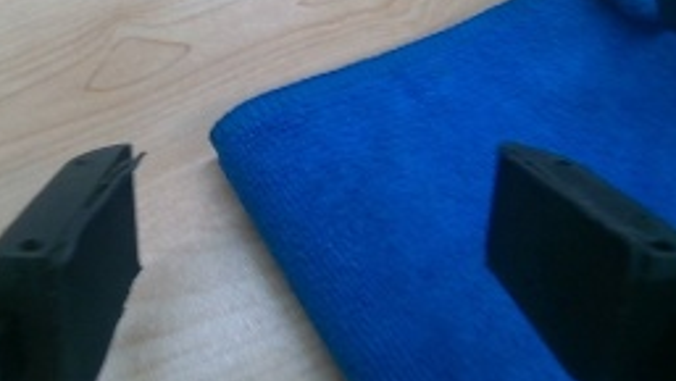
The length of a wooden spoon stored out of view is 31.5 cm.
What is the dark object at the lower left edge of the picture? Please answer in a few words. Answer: A gripper finger
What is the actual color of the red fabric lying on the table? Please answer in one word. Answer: Blue
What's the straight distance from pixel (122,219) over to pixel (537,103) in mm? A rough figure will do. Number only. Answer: 123
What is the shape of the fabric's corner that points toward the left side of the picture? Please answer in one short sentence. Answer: The corner is rounded.
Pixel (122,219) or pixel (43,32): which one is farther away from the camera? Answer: pixel (43,32)
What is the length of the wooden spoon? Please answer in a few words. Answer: 31.5 cm
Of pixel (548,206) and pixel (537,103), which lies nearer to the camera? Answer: pixel (548,206)
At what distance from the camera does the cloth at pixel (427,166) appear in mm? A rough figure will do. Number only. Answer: 142
